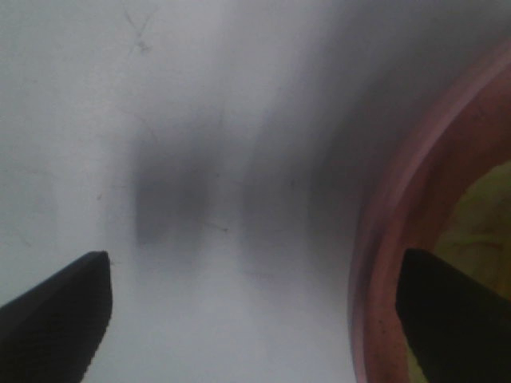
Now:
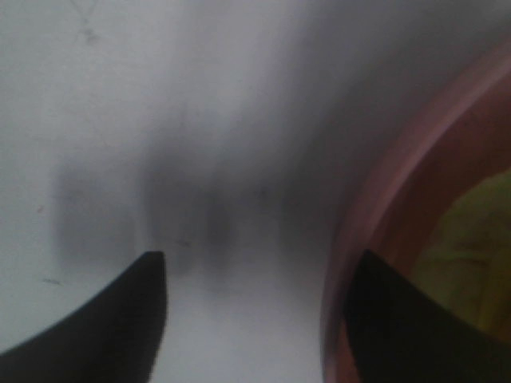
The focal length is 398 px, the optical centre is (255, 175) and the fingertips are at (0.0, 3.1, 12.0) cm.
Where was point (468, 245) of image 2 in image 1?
[482, 229]
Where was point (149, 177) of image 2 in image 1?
[193, 168]
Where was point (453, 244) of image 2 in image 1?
[468, 228]
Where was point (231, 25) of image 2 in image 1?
[262, 34]
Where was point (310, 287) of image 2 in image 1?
[335, 269]
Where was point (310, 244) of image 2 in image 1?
[335, 230]
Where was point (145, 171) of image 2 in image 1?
[189, 164]
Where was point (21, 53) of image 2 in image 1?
[86, 63]
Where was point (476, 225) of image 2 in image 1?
[488, 207]
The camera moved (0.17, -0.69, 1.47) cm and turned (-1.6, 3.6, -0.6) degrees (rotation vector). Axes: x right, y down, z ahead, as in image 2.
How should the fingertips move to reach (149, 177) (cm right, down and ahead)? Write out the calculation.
In image 1: (193, 168)
Lens distortion: small
Corrected for the turn = (193, 168) rotated by (1.6, -3.6, 0.6) degrees = (167, 156)
Shift in y = 156 − 177 = -21 px
Pixels from centre = 156 − 175 = -19 px
Depth = (focal length × move down − pixels from centre × move ahead) / shift = (398 × (-0.69) − (-19) × 1.47) / (-21) = (-274.62 − (-27.93)) / (-21) = -246.69 / (-21) = 11.7 cm
Right of the camera = (x − centre x) × depth / focal length = (149 − 255) × 11.7 / 398 = -3.1 cm
Down from the camera = (y − centre y) × depth / focal length = (177 − 175) × 11.7 / 398 = 0.1 cm
From the fingertips = (right, down, depth) − fingertips = (-3.1, 0.1, 11.7) − (0.0, 3.1, 12.0) = (-3.1, -3.0, -0.3) cm
Between the fingers? no
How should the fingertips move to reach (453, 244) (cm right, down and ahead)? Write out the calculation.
In image 1: (468, 228)
Lens distortion: small
Corrected for the turn = (468, 228) rotated by (1.6, -3.6, 0.6) degrees = (436, 217)
Shift in y = 217 − 244 = -27 px
Pixels from centre = 217 − 175 = 42 px
Depth = (focal length × move down − pixels from centre × move ahead) / shift = (398 × (-0.69) − 42 × 1.47) / (-27) = (-274.62 − 61.74) / (-27) = -336.36 / (-27) = 12.5 cm
Right of the camera = (x − centre x) × depth / focal length = (453 − 255) × 12.5 / 398 = 6.2 cm
Down from the camera = (y − centre y) × depth / focal length = (244 − 175) × 12.5 / 398 = 2.2 cm
From the fingertips = (right, down, depth) − fingertips = (6.2, 2.2, 12.5) − (0.0, 3.1, 12.0) = (6.2, -0.9, 0.5) cm
Between the fingers? no
